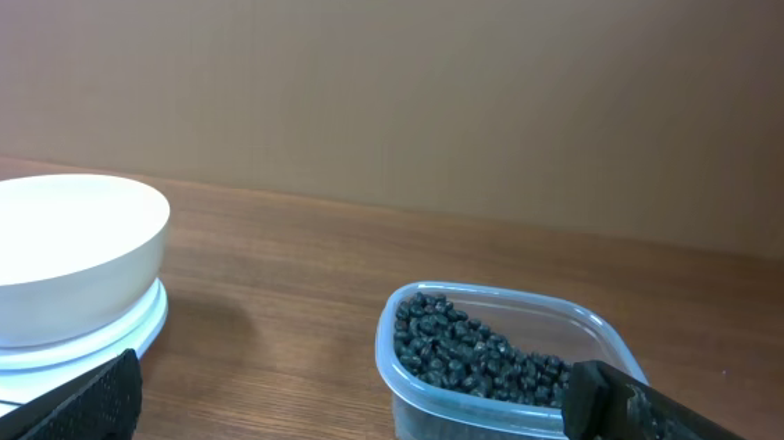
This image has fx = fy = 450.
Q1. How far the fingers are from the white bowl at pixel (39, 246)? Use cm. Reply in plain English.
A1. The separation between the fingertips and the white bowl measures 37.8 cm.

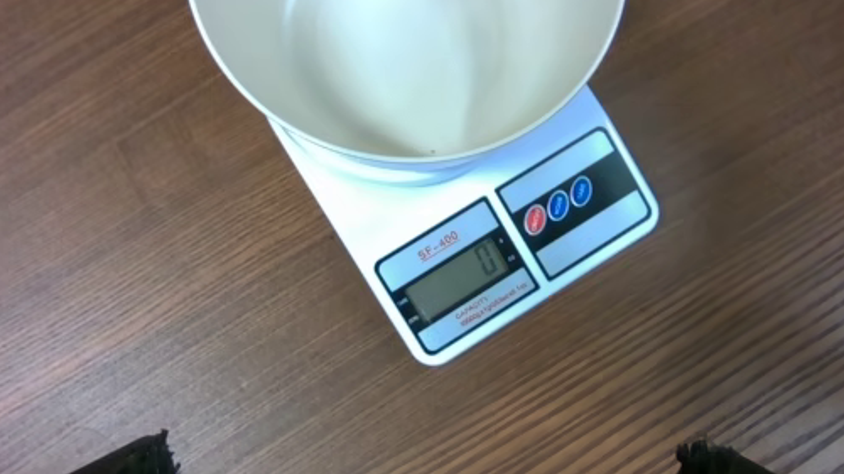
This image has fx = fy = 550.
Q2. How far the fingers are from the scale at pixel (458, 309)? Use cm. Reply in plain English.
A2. The separation between the fingertips and the scale at pixel (458, 309) measures 18.6 cm.

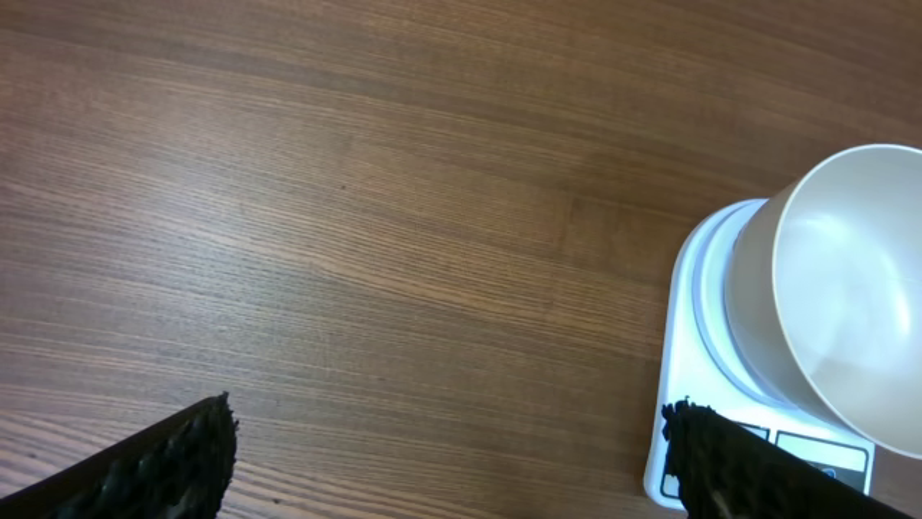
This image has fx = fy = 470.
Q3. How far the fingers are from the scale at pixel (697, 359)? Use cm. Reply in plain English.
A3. The separation between the fingertips and the scale at pixel (697, 359) measures 26.6 cm.

